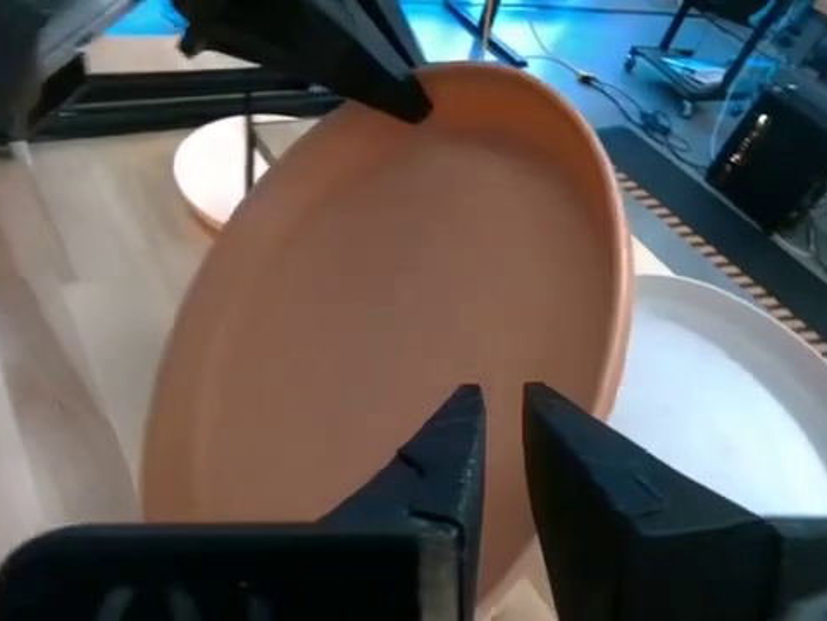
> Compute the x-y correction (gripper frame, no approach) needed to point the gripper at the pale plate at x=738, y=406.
right: 5.4 in, down: 3.8 in
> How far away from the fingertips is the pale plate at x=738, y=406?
9.3 in
